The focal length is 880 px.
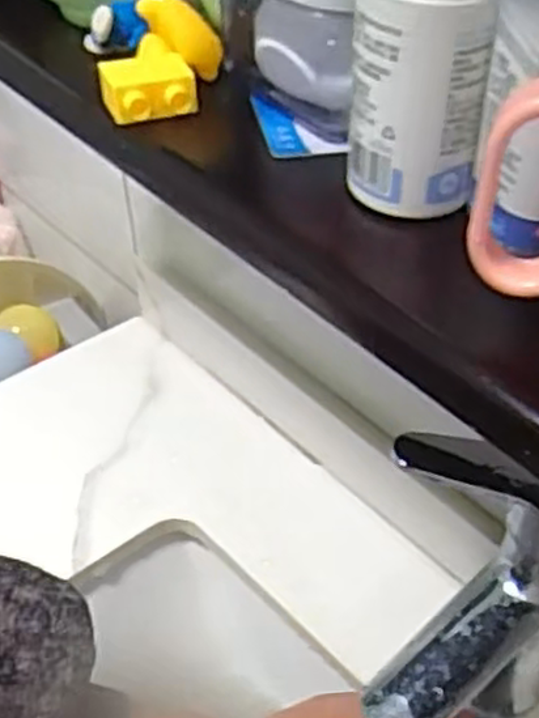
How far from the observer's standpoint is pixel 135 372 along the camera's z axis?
671 mm

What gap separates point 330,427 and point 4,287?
0.320 metres

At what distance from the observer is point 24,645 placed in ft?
1.162

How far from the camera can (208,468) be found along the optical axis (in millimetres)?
601

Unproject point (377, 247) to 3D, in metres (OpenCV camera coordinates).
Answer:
(0.040, -0.038, 0.322)

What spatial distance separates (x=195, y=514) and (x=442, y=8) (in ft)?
1.243

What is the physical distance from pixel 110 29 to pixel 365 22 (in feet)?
0.465

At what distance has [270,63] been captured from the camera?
36.6cm

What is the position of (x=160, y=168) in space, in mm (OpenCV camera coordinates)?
(-39, -70, 356)

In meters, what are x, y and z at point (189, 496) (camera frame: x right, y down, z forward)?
(-0.052, 0.092, 0.584)

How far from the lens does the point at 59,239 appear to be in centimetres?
82.9

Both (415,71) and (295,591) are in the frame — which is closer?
(415,71)

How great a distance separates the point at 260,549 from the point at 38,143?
0.494 meters

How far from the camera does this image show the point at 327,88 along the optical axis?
349 millimetres

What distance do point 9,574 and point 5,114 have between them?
23.85 inches

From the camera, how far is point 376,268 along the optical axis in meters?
0.320

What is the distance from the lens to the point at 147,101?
0.358 meters

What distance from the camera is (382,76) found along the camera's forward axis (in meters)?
0.287

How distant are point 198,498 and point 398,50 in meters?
0.366
